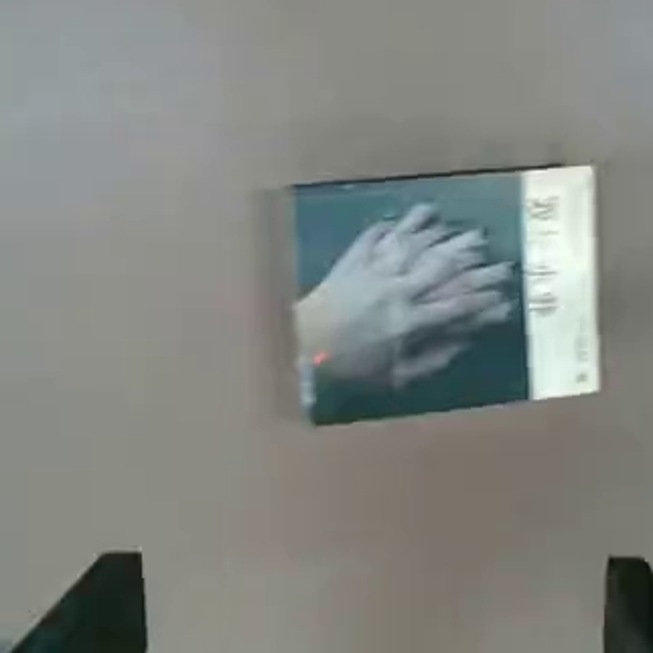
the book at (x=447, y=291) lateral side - Right
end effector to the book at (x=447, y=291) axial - 39 cm
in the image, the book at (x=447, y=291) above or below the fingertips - Above
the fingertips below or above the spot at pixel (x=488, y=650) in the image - Above
